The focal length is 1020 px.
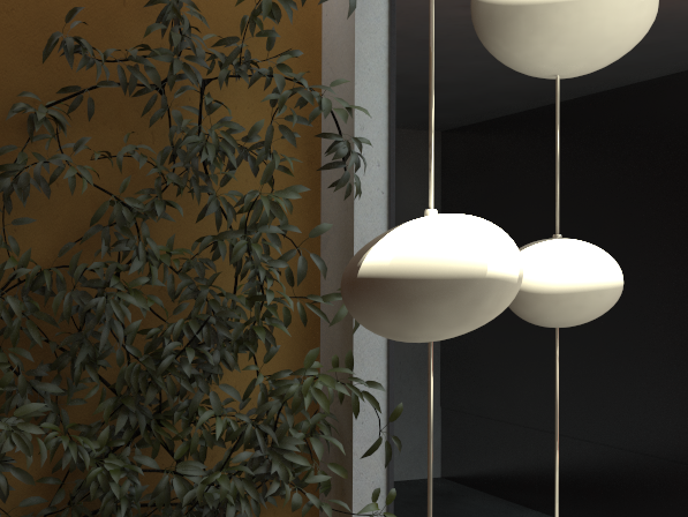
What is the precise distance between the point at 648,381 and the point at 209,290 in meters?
4.32

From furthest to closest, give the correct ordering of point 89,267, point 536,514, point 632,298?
point 536,514 → point 632,298 → point 89,267

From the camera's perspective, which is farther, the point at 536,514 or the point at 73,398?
the point at 536,514

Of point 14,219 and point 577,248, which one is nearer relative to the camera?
point 577,248

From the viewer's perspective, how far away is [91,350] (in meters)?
2.86

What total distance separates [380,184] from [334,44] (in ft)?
1.60

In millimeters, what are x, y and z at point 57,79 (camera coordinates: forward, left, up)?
(2993, 844, 527)

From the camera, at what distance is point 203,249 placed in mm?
2939

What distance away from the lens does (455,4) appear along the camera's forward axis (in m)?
4.77

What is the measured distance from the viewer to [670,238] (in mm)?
6380

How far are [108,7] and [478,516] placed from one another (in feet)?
17.6

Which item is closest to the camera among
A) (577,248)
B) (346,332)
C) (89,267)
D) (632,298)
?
(577,248)

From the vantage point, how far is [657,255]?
648 cm

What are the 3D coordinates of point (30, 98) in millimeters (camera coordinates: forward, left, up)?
(2961, 912, 464)

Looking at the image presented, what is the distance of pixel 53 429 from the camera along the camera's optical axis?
290cm

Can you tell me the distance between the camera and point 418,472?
879 centimetres

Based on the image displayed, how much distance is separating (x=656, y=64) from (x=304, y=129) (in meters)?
3.48

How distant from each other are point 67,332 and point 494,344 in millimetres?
5586

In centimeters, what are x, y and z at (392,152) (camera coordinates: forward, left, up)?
(317, -15, 33)

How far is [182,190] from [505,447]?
5651 mm

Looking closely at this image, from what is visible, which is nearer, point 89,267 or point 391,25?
point 89,267

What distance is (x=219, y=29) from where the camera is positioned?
3.21 m

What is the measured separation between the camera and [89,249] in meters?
3.03
